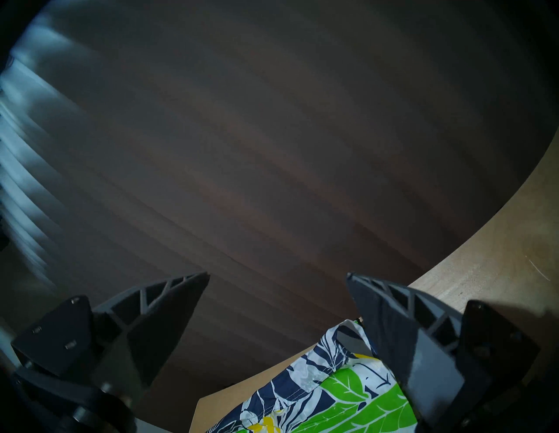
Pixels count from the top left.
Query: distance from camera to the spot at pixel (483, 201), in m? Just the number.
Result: 0.695
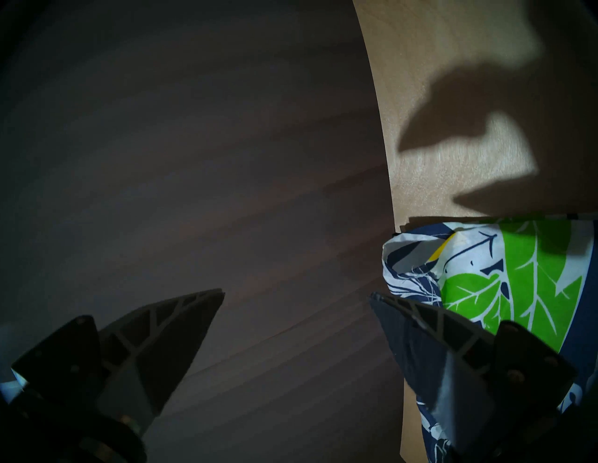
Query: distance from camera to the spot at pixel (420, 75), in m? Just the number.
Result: 0.139
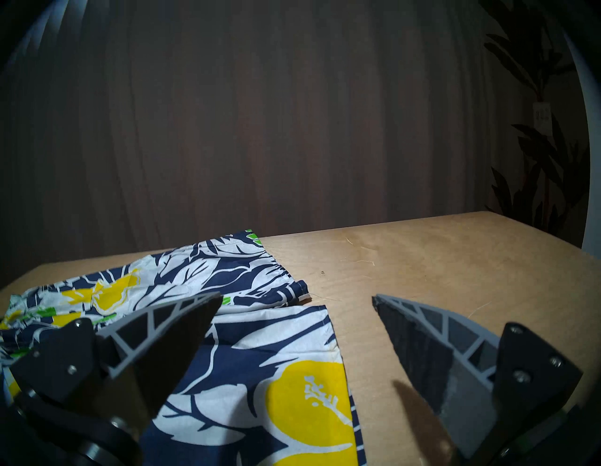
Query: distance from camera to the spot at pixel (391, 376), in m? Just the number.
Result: 0.144
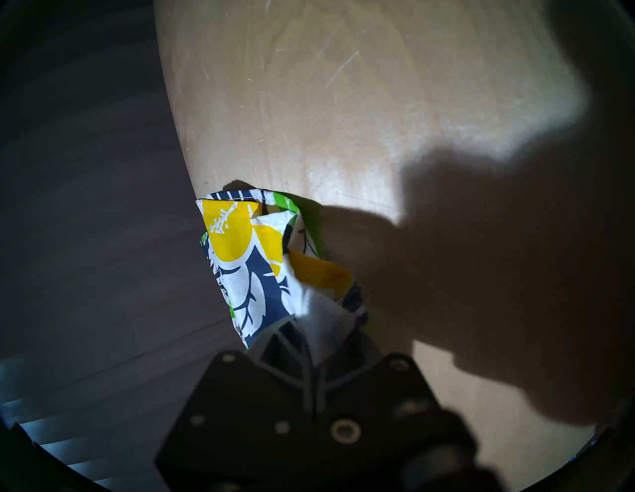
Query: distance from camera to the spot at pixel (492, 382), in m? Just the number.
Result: 0.071
